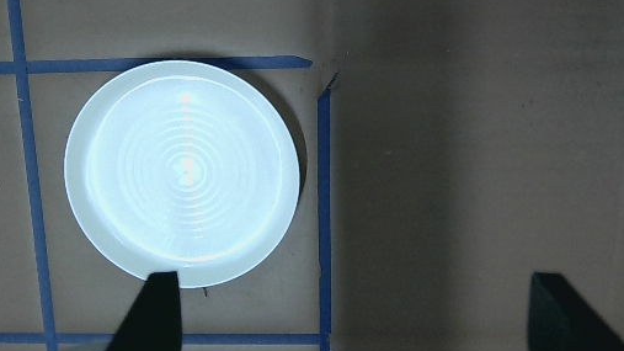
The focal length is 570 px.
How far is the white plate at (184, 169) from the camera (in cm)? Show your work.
Actual size: about 18.1 cm
Edge pixels: (67, 149), (297, 196)
Size in pixels = sqrt((297 - 67)^2 + (196 - 149)^2) = 235 px
Distance = focal length * actual size / size in pixels = 570 * 18.1 / 235 = 43.9 cm
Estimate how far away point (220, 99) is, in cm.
43.4
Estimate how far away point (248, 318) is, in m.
0.477
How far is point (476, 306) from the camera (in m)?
0.465
